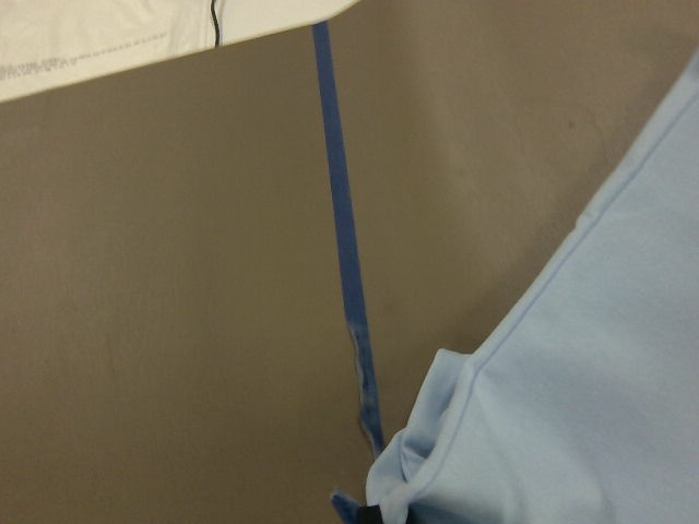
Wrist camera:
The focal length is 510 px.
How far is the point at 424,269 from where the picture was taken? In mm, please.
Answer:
The point at 424,269 has a depth from the camera of 242 mm.
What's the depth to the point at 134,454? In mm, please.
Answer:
From where the picture was taken, the point at 134,454 is about 233 mm away.
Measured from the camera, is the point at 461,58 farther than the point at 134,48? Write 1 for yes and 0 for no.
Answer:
0
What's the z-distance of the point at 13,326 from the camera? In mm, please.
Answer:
In camera coordinates, the point at 13,326 has a depth of 276 mm.
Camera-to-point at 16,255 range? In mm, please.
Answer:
In camera coordinates, the point at 16,255 has a depth of 296 mm.
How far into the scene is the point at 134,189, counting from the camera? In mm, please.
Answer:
The depth at the point at 134,189 is 299 mm.
